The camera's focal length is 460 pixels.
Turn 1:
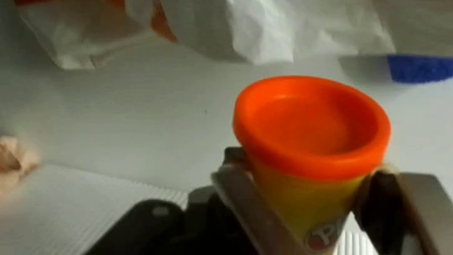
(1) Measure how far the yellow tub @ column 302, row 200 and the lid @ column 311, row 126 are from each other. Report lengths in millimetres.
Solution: Roughly 26 millimetres.
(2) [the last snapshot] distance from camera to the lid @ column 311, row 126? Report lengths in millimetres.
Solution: Roughly 152 millimetres.
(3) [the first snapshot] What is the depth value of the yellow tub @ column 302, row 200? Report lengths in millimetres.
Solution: Roughly 141 millimetres.
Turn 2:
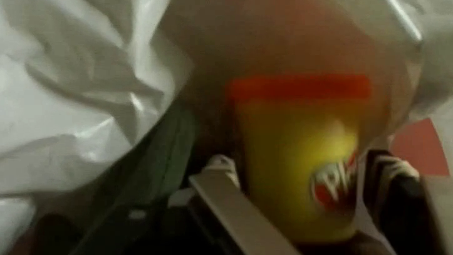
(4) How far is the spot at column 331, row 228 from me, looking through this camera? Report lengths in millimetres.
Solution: Roughly 146 millimetres.
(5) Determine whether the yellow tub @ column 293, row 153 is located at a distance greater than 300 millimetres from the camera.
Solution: Nope.
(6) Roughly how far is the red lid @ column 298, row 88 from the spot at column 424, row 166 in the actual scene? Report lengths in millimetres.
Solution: Roughly 79 millimetres.
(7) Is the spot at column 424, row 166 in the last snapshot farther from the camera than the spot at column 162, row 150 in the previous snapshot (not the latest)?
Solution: Nope.
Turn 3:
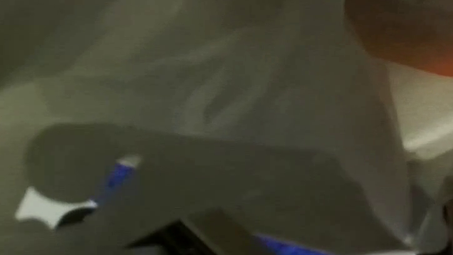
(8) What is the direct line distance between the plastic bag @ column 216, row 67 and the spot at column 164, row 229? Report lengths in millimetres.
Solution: Roughly 62 millimetres.
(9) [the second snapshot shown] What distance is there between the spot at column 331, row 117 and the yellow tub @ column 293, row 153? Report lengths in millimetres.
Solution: Roughly 17 millimetres.
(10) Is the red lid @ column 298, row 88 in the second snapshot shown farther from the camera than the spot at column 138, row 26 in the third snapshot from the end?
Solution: Nope.
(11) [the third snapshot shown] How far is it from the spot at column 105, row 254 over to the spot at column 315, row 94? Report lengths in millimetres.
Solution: Roughly 82 millimetres.
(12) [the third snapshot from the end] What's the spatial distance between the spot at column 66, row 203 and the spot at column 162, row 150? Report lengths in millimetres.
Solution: Roughly 110 millimetres.
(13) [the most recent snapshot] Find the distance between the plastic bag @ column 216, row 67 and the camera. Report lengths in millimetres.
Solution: Roughly 156 millimetres.
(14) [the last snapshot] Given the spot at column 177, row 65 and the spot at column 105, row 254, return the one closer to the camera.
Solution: The spot at column 105, row 254.
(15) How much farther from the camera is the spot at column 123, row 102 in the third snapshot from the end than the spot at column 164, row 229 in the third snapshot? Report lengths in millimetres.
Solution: 334 millimetres.
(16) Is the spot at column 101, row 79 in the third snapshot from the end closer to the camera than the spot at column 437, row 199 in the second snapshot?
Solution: Nope.
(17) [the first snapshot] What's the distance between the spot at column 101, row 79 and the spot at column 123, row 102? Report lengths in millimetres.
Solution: Roughly 31 millimetres.
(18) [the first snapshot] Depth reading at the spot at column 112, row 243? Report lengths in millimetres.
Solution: Roughly 101 millimetres.
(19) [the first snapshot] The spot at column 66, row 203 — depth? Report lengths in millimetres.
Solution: Roughly 464 millimetres.
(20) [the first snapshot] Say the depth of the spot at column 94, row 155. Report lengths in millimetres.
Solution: Roughly 493 millimetres.
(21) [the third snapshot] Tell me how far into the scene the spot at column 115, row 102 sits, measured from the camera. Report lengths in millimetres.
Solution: Roughly 160 millimetres.
